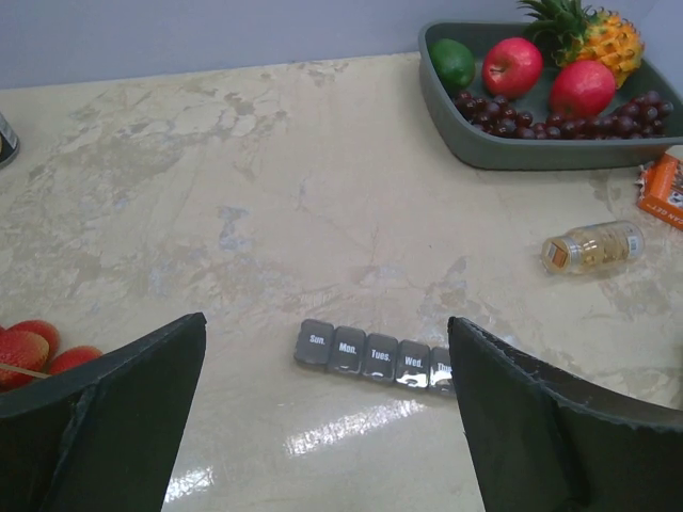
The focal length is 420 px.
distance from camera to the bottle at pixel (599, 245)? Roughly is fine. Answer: 16 inches
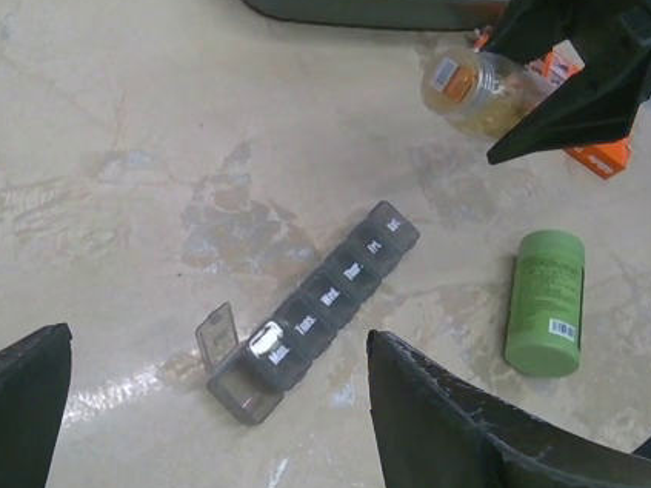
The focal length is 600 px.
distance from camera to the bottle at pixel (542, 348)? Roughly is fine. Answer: 17 inches
